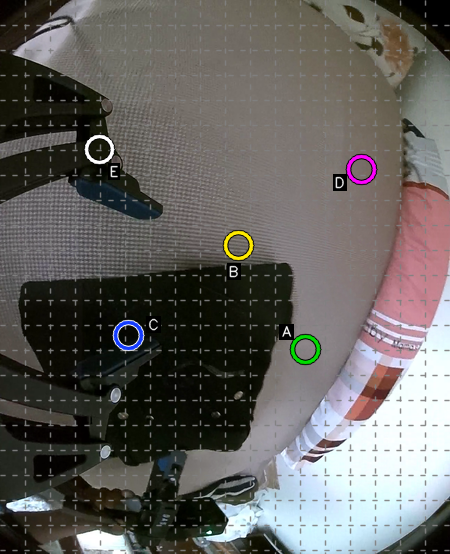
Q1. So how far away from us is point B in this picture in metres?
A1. 0.181

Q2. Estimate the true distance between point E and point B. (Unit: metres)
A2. 0.137

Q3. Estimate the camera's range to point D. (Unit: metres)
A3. 0.217

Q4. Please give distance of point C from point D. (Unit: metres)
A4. 0.339

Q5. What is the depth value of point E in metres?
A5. 0.061

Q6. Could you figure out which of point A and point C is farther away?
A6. point A

